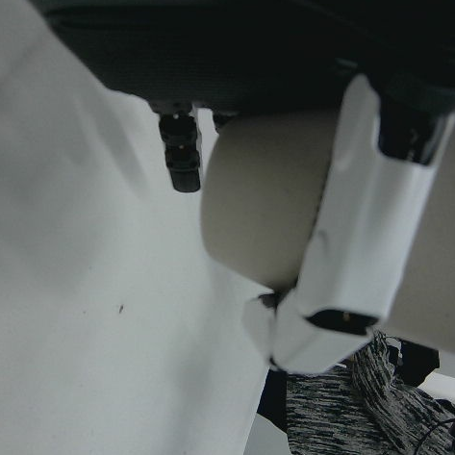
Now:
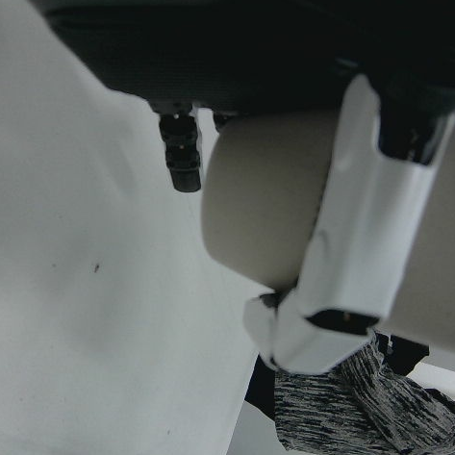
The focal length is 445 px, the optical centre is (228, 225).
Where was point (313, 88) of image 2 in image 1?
on the gripper
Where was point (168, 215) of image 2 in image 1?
[185, 251]
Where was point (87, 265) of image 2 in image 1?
[112, 308]
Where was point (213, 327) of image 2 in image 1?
[226, 349]
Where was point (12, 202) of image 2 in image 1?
[49, 263]
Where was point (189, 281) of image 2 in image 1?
[204, 309]
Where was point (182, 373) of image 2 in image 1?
[197, 396]
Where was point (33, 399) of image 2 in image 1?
[64, 435]
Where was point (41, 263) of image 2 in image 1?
[73, 312]
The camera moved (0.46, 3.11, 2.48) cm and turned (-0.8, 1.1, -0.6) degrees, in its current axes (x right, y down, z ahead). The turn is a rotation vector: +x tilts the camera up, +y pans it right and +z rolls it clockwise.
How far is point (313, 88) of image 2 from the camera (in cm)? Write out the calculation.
Match in image 1: it moves with the camera, so can't triangulate
Depth by eye ≈ 9.0 cm
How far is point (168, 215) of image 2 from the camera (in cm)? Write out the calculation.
Match in image 1: (185, 251)
Lens distortion: small
With the camera's turn undone = (185, 251) rotated by (0.8, -1.1, 0.6) degrees = (176, 244)
Parallax in y = 244 − 215 = 29 px
Pixels from centre = 244 − 225 = 19 px
Depth = (focal length × move down − pixels from centre × move ahead) ÷ parallax = (445 × 3.11 − 19 × 2.48) ÷ 29 = (1383.95 − 47.12) ÷ 29 = 1336.83 ÷ 29 = 46.1 cm
